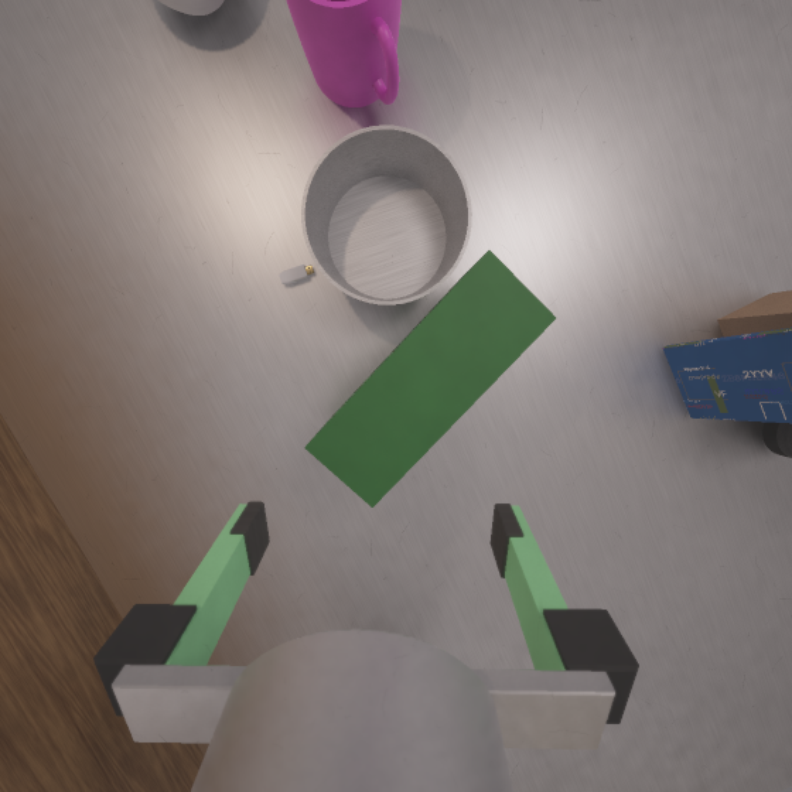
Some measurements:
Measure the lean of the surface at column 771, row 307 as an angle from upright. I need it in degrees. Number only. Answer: 0
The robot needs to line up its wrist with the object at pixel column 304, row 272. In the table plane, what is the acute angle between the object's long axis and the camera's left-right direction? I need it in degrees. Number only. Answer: 18
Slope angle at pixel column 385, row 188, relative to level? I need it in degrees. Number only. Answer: 0
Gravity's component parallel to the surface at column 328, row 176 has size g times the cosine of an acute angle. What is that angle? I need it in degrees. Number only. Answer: 8
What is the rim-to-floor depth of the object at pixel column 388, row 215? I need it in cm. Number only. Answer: 5.8
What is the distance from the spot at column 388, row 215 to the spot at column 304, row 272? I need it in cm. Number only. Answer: 9.9
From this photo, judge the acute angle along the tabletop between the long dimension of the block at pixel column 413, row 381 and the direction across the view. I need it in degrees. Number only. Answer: 47
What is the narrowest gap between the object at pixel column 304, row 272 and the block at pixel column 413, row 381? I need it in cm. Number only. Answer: 11.0
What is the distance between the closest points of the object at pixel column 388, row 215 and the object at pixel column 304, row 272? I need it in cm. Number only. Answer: 1.7
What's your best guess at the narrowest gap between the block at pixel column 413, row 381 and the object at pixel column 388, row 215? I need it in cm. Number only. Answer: 0.8
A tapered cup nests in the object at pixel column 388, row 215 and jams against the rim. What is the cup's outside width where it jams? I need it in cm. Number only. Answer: 13.6
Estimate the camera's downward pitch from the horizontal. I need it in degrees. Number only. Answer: 83
